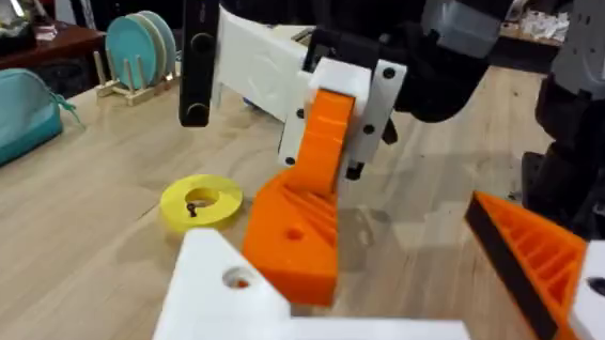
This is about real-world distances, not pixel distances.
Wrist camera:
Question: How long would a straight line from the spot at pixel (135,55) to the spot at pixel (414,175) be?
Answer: About 48.6 cm, straight-line.

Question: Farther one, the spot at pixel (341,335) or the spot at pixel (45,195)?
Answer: That would be the spot at pixel (45,195).

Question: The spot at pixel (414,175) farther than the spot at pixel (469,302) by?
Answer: Looks like 16.2 cm.

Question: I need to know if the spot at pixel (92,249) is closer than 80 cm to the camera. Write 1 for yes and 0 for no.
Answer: 1

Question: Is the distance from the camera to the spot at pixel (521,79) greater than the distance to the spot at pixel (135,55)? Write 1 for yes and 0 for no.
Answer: 1

